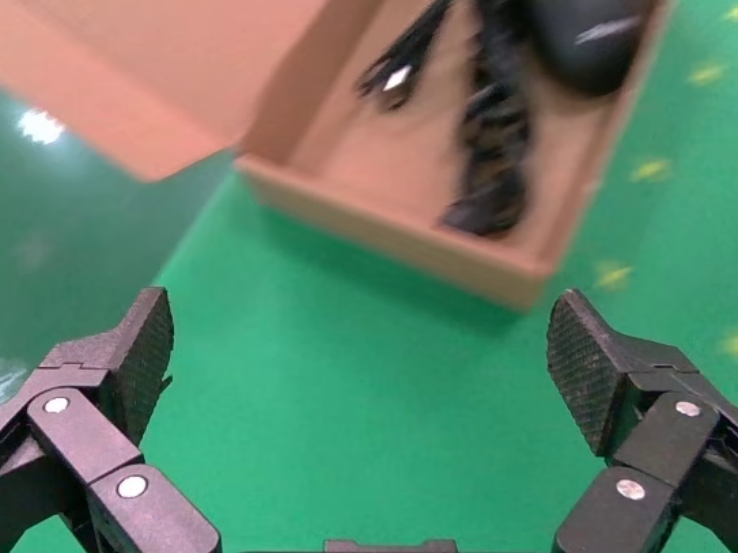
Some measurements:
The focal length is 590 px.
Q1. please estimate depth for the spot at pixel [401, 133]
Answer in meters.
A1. around 0.385 meters

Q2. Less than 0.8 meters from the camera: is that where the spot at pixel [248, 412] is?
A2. yes

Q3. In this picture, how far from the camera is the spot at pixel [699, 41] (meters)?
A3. around 0.381 meters

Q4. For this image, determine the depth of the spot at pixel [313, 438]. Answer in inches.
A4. around 12.7 inches

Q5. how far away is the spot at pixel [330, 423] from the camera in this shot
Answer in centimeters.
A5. around 32.3 centimeters

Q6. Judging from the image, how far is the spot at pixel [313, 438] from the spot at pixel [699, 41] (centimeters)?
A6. around 33.8 centimeters

